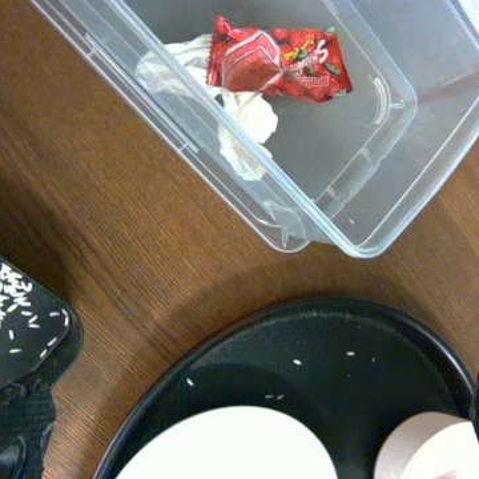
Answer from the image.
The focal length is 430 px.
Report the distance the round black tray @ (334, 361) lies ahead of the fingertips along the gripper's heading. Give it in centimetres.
20.7 cm

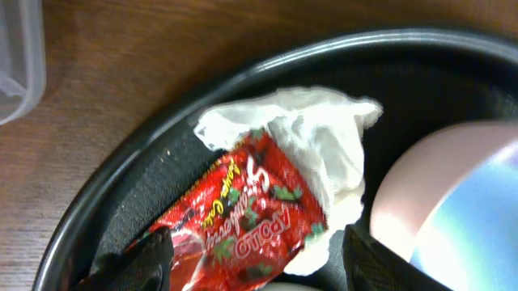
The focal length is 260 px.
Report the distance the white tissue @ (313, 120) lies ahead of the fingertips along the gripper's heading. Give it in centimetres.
3.5 cm

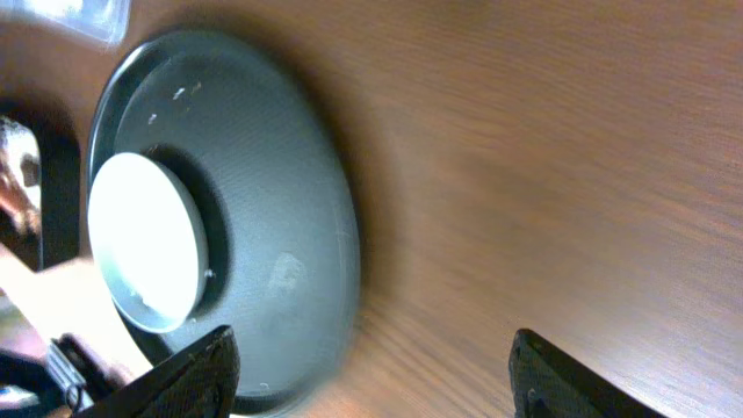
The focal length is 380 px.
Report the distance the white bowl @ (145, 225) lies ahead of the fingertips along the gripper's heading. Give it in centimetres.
29.0 cm

